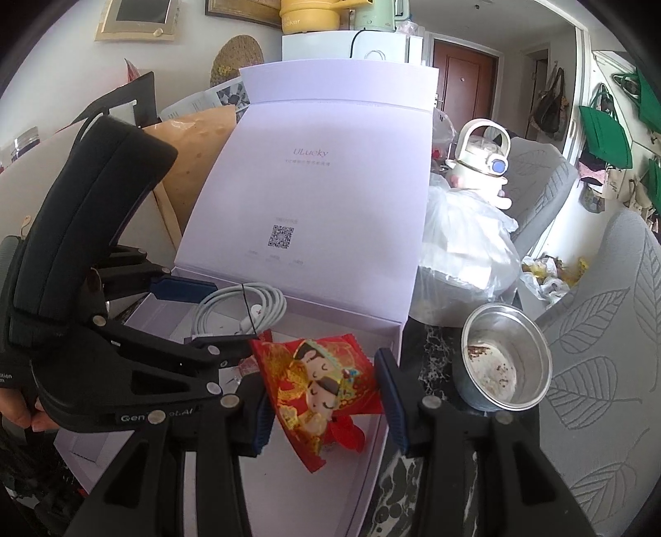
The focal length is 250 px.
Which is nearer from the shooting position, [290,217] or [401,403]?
[401,403]

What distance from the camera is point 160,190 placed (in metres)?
0.24

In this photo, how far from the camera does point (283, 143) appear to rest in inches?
9.16

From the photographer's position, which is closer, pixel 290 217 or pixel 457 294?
pixel 457 294

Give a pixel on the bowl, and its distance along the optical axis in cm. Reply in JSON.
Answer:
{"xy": [506, 364], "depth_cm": 20.4}

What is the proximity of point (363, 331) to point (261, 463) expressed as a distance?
136 mm

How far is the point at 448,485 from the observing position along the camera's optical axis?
4.2 cm

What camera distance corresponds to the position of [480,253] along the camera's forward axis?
0.19 metres

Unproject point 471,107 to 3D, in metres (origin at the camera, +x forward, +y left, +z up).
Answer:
(2.468, -1.968, 2.476)

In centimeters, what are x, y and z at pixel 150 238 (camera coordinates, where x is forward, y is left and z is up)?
(26.2, 23.0, 6.0)

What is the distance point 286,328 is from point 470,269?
0.551ft

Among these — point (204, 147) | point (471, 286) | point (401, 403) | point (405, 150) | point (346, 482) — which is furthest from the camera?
point (204, 147)

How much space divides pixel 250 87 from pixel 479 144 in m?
0.34

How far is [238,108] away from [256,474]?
667 millimetres

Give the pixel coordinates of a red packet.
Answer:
(322,384)

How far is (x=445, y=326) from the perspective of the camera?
249 millimetres

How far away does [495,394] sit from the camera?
188mm

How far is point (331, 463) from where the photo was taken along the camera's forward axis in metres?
0.16

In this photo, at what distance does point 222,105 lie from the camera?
0.44 meters
